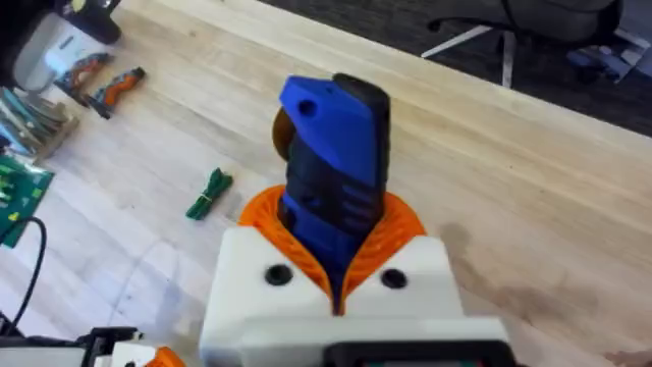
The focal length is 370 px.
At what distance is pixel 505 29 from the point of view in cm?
106.3

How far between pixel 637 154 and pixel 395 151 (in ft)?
1.10

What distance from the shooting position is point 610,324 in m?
0.47

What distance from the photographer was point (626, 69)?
4.426 feet

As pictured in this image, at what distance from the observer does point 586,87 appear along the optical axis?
1.47 metres

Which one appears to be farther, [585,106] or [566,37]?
[585,106]

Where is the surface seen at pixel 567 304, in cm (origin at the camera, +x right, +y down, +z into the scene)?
(31.0, 16.6, 48.7)

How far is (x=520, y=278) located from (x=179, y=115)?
0.65m

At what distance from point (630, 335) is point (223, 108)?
707 mm

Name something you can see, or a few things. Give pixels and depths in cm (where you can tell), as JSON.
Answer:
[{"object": "blue screwdriver", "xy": [331, 153]}, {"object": "vegetable", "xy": [209, 194], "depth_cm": 63.7}]

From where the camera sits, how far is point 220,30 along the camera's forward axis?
775 mm

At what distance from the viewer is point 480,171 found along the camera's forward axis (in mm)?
565

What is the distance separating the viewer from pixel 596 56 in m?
1.38

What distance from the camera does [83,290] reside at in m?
0.66

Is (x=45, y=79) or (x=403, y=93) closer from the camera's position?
(x=403, y=93)

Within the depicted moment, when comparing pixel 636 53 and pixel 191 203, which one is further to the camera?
pixel 636 53

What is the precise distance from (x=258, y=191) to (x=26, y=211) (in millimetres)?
488

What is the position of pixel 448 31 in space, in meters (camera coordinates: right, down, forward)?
(0.521, -0.648, 1.647)
